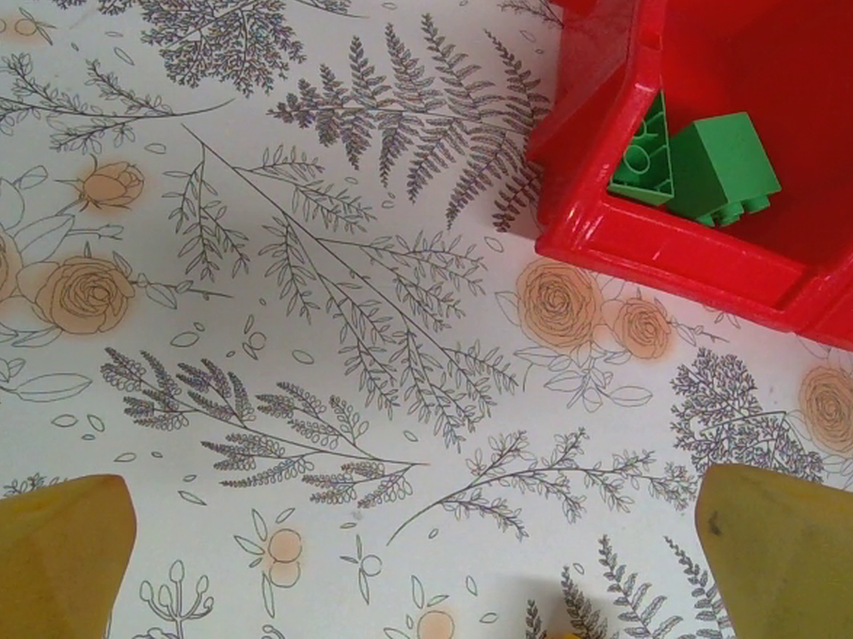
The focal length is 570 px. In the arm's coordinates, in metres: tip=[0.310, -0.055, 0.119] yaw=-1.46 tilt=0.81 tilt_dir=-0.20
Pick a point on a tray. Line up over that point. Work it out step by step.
Tray: at (689, 254)
Where the gripper would land: (316, 487)
Gap right in the image ≈ 0.130 m
Gap up in the image ≈ 0.081 m
Image right, in the arm's axes = (cos(yaw), sin(yaw)) = (cos(-1.46), sin(-1.46)) = (0.111, -0.994)
Image up, in the arm's axes = (-sin(yaw), cos(yaw)) = (0.994, 0.111)
Move = gap right × image right + gap up × image up = 0.130 × (0.111, -0.994) + 0.081 × (0.994, 0.111) = (0.095, -0.120) m
New position = tip + move = (0.310, -0.055) + (0.095, -0.120) = (0.405, -0.175) m
Length of the move = √(0.095² + (-0.120)²) = 0.153 m
Lined up before moving (within 0.02 m)? 0.153 ≥ 0.02, so no
